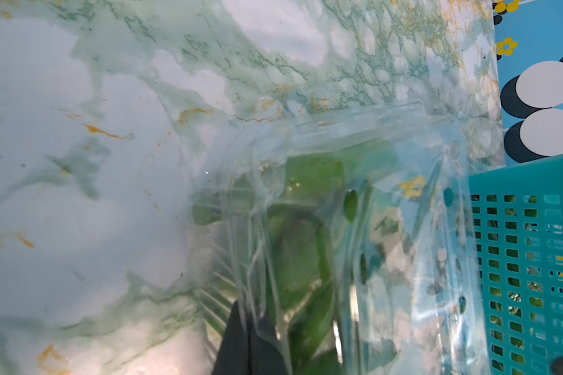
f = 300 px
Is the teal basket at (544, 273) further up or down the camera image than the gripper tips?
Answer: up
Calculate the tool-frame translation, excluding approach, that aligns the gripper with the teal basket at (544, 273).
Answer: 23.4 centimetres to the right and 9.9 centimetres down
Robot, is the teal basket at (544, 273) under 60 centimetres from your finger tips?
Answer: yes
